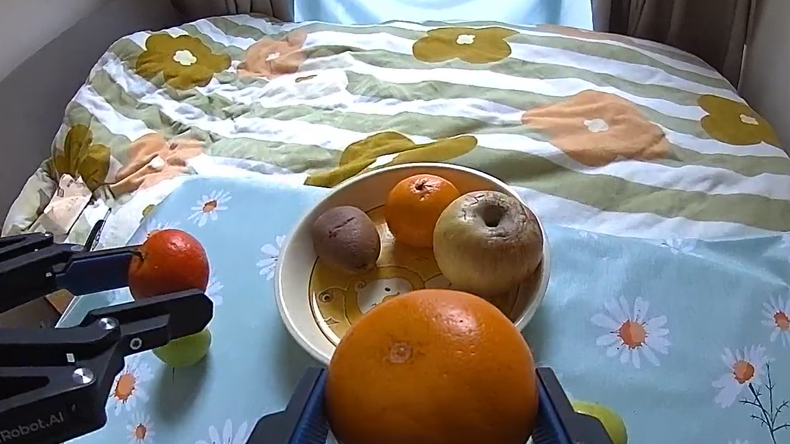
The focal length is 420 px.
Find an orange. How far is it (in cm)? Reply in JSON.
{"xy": [430, 380], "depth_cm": 8.9}
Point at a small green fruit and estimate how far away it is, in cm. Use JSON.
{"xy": [180, 352], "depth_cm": 26.7}
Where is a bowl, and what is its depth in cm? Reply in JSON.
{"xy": [320, 300], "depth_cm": 31.0}
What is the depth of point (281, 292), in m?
0.282
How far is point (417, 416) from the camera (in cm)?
8.6
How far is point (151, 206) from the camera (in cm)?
69.2
